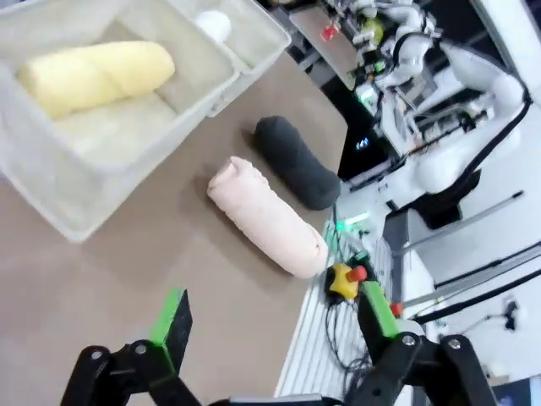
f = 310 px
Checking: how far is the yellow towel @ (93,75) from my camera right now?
Depth: 294mm.
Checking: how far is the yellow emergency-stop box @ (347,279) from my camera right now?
Depth: 775mm.
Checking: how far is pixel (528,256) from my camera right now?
Depth: 643mm.
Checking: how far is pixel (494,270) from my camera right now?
Depth: 716mm.
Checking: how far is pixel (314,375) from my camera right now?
Depth: 629mm.
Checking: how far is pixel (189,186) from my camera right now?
Depth: 422mm.
